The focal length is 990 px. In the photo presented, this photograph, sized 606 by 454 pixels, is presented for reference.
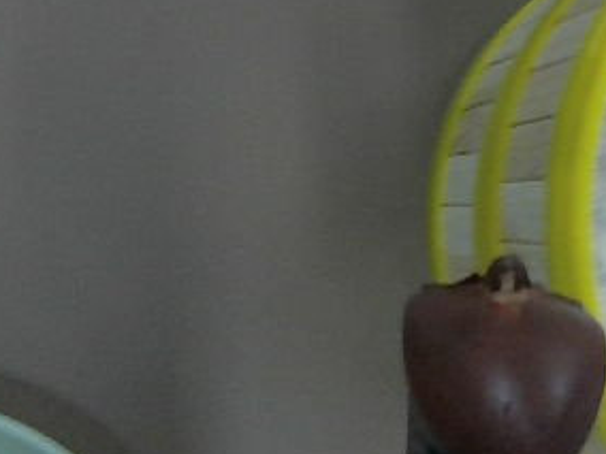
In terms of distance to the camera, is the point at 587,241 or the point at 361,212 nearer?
the point at 587,241

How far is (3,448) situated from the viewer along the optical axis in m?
0.340

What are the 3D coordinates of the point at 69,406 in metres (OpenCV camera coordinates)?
(-0.076, 0.058, 0.345)

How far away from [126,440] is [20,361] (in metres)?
0.044

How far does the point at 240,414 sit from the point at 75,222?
0.283ft

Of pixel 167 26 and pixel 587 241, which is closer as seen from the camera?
pixel 587 241

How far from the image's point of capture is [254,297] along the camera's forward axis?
35.4 centimetres

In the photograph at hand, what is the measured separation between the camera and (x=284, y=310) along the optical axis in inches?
14.00

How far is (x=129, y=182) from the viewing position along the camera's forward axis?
0.346 meters

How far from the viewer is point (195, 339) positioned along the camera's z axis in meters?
0.351

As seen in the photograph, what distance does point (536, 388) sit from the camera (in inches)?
5.45

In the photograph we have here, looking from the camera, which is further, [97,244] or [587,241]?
[97,244]

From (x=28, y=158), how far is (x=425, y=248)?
141 mm

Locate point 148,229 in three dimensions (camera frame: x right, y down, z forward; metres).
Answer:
(-0.052, 0.000, 0.347)

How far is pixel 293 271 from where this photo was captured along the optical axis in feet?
1.166

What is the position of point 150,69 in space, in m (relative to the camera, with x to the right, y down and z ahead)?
(-0.052, -0.055, 0.345)

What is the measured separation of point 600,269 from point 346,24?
0.134 metres

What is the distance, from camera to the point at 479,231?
30.1 cm

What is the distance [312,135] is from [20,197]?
10.0cm

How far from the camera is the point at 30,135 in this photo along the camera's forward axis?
0.341 metres

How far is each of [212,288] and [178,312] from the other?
0.014 m
